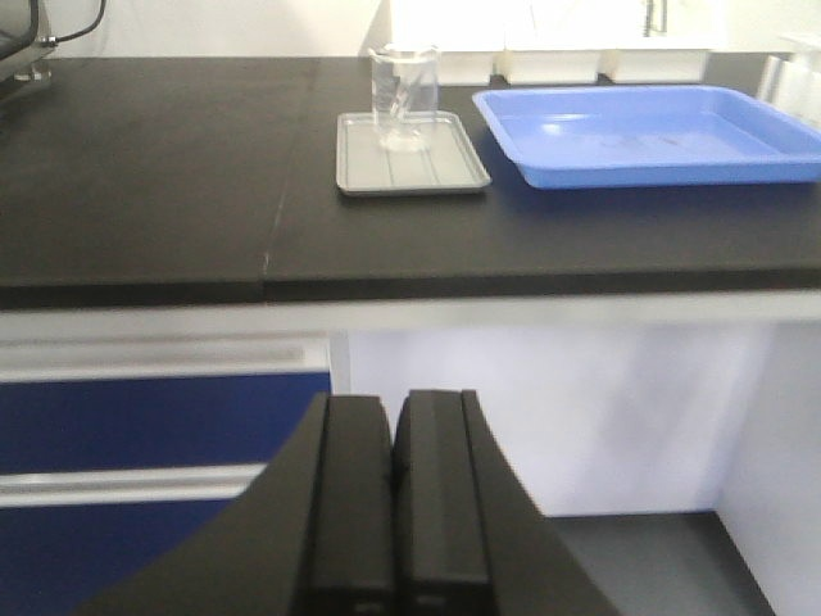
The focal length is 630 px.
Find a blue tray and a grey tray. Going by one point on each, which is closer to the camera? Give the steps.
Blue tray: pixel (631, 135), depth ≈ 75.4 cm
Grey tray: pixel (449, 167), depth ≈ 63.8 cm
Compare the depths: 63.8 < 75.4
Closer: grey tray
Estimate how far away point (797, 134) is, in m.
0.664
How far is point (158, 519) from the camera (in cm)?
59.0
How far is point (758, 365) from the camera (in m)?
0.958
